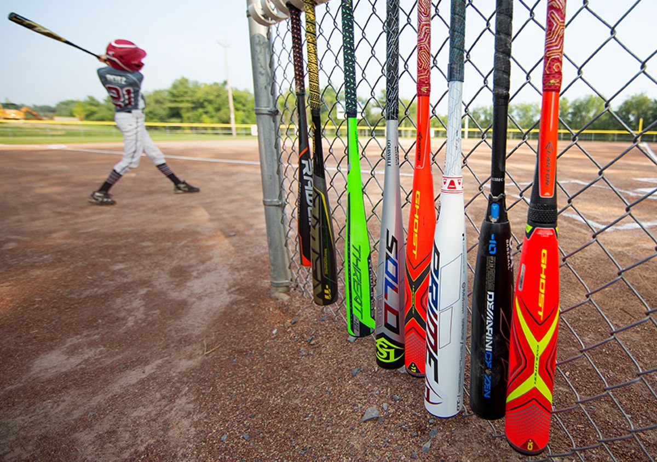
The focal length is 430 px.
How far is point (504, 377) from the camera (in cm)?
77.4
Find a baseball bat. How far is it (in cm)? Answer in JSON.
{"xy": [303, 143], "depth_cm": 109.9}
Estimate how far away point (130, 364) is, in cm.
120.4
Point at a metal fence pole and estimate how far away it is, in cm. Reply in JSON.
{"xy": [270, 156], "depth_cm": 137.2}
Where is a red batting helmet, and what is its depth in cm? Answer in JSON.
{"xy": [125, 55], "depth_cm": 277.4}
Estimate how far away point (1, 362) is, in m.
1.225
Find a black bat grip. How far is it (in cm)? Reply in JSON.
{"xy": [297, 48], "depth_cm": 103.4}
